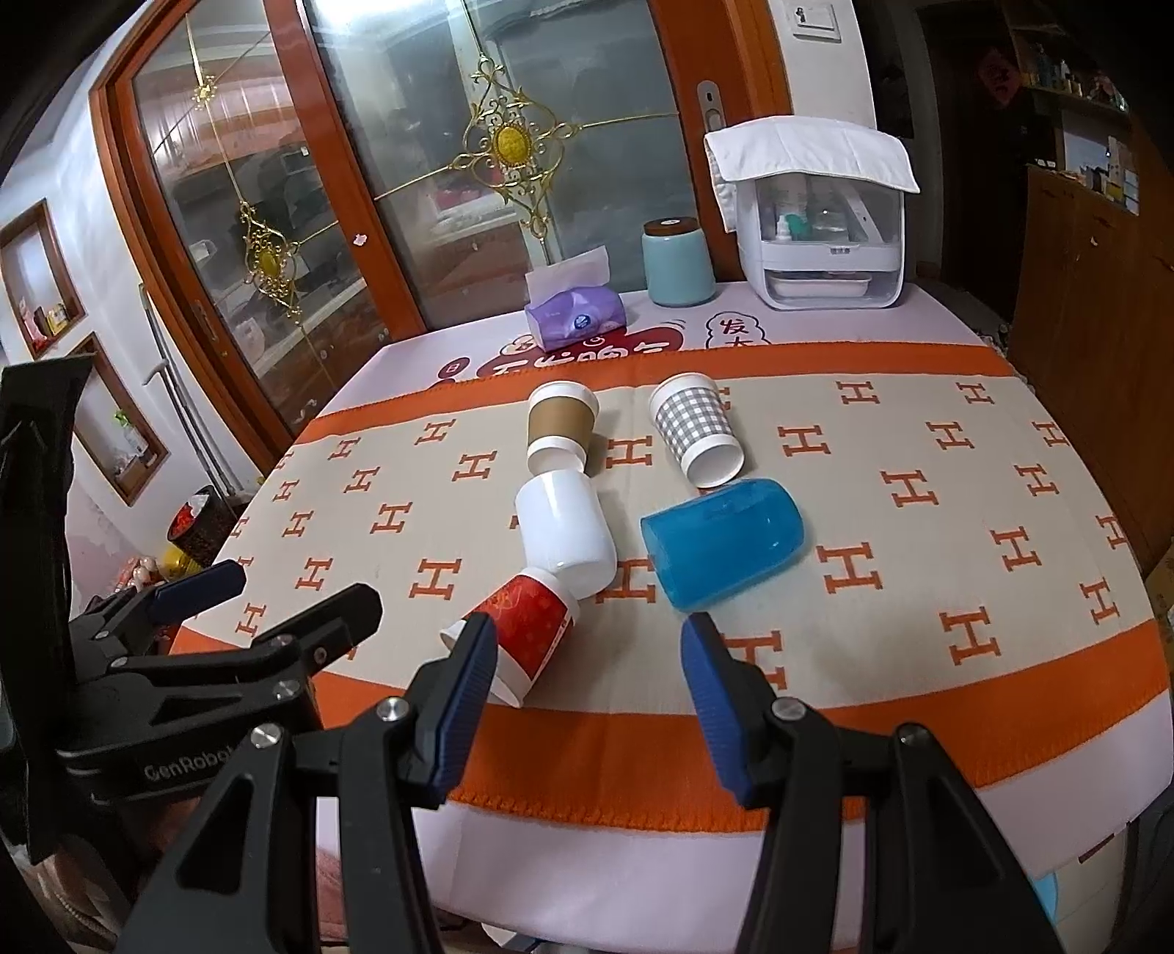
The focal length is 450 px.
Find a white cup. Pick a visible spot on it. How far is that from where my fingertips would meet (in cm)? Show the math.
Where the fingertips would meet: pixel (592, 628), depth ≈ 12.9 cm
White cup: pixel (560, 514), depth ≈ 32.7 cm
Ahead = object depth − fingertip depth = 32.7 − 12.9 = 19.8 cm
Right of the fingertips ≈ -2.2 cm
Down from the fingertips ≈ -3.0 cm
Straight-line distance = √(ahead² + right² + down²) = √(19.8² + (-2.2)² + (-3.0)²) = 20.1 cm
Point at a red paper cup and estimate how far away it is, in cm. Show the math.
Location: (532, 610)
Edge pixels: (477, 605), (552, 653)
Apparent span = √((552 − 477)² + (653 − 605)²) = 89 px
Actual span ≈ 5.7 cm
Depth = focal length × actual span / apparent span = 450 × 5.7 / 89 = 28.8 cm
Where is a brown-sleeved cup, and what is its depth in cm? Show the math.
Location: (564, 409)
Edge pixels: (528, 427), (592, 429)
Apparent span = √((592 − 528)² + (429 − 427)²) = 64 px
Actual span ≈ 6.0 cm
Depth = focal length × actual span / apparent span = 450 × 6.0 / 64 = 42.2 cm
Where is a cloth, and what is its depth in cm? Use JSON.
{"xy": [772, 144], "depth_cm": 40.6}
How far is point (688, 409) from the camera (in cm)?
36.7
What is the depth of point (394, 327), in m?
0.870
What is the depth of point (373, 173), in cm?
62.5
